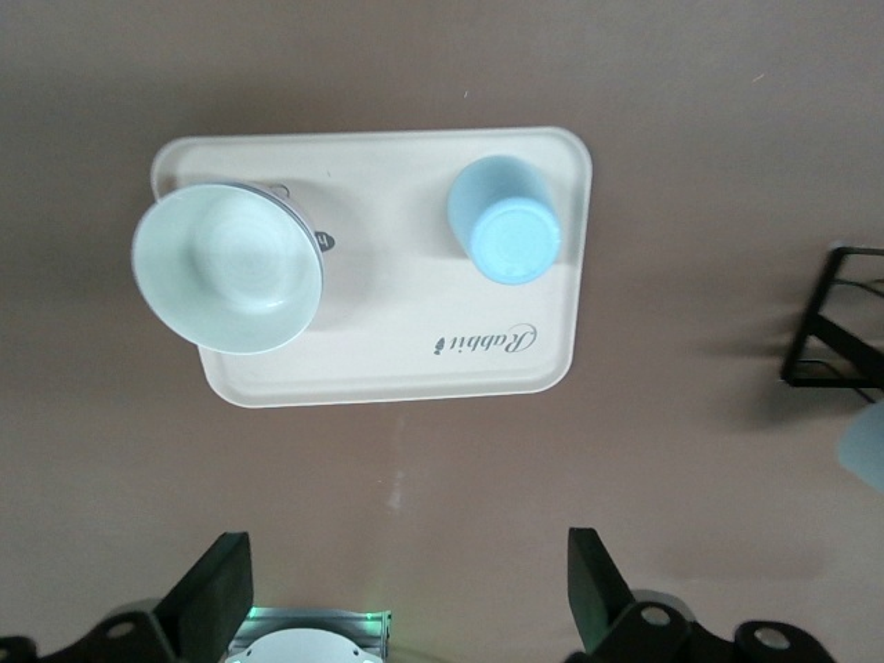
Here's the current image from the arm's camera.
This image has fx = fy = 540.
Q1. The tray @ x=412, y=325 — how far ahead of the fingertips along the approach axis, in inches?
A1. 11.1

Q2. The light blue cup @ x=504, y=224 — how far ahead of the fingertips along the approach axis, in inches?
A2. 6.5

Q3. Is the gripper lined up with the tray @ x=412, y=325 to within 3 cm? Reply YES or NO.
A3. NO

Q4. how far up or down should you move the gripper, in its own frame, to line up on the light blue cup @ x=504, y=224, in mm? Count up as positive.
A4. 115

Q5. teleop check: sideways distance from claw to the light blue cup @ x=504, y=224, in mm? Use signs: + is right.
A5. 45

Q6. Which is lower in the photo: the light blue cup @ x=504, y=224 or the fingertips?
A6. the fingertips

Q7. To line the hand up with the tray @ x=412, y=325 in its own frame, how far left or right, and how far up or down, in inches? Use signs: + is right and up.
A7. (-0.7, 1.9)

